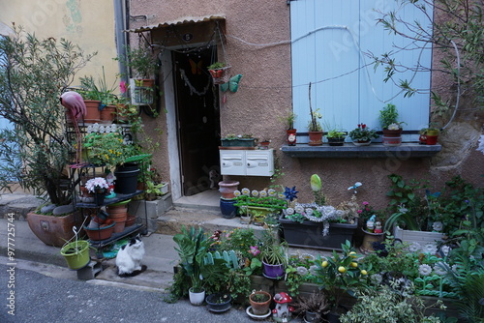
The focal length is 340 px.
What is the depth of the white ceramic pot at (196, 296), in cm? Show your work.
Opposite edges: (191, 288), (191, 304)
Real span ≈ 16.2 cm
Span in the image = 304 - 288 = 16 px
Distance from the camera = focal length · real span / span in the image = 340 · 16.2 / 16 = 344.2 cm
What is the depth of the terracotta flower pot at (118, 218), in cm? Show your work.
Opposite edges: (117, 204), (117, 232)
Real span ≈ 39.0 cm
Span in the image = 232 - 204 = 28 px
Distance from the camera = focal length · real span / span in the image = 340 · 39.0 / 28 = 473.6 cm
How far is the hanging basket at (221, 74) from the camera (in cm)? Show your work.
Opposite edges: (209, 71), (231, 67)
Real span ≈ 32.6 cm
Span in the image = √((231 - 209)² + (71 - 67)²) = 22 px
Distance from the camera = focal length · real span / span in the image = 340 · 32.6 / 22 = 503.8 cm
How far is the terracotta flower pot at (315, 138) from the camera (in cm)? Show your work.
Opposite edges: (308, 138), (322, 138)
Real span ≈ 18.6 cm
Span in the image = 322 - 308 = 14 px
Distance from the camera = focal length · real span / span in the image = 340 · 18.6 / 14 = 451.7 cm
